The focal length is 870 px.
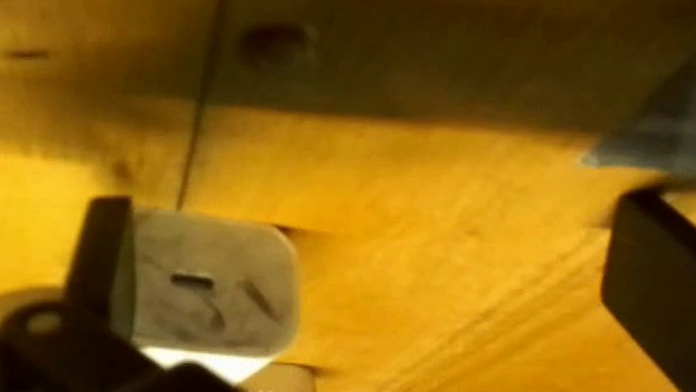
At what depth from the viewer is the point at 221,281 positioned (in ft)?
0.526

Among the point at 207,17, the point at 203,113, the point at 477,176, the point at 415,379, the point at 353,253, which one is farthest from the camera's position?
the point at 415,379

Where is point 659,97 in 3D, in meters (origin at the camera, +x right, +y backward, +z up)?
(0.042, -0.123, 0.013)

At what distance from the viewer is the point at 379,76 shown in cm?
11.7

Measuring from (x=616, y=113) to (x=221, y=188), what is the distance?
6.5 centimetres

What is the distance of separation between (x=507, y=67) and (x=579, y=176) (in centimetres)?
3.8

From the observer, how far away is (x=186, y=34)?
107 mm

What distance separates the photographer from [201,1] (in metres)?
0.101

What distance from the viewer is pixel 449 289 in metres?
0.205

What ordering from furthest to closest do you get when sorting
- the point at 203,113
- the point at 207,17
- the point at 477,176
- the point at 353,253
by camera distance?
the point at 353,253
the point at 477,176
the point at 203,113
the point at 207,17

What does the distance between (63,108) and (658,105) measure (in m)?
0.084

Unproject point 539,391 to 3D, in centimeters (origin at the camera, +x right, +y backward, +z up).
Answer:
(6.6, -31.5, -6.8)

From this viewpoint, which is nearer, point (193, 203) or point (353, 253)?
point (193, 203)

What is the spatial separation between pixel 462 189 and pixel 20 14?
3.15 inches

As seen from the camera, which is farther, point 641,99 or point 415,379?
point 415,379

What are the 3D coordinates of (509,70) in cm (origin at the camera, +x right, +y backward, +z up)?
(2.1, -11.6, 1.6)

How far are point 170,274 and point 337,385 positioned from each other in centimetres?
17.0

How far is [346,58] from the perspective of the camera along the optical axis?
113 millimetres

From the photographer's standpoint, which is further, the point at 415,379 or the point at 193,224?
the point at 415,379

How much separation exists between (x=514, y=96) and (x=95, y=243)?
0.066 meters

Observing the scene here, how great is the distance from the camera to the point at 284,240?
168 mm

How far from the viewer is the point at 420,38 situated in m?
0.109

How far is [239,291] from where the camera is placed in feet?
0.530
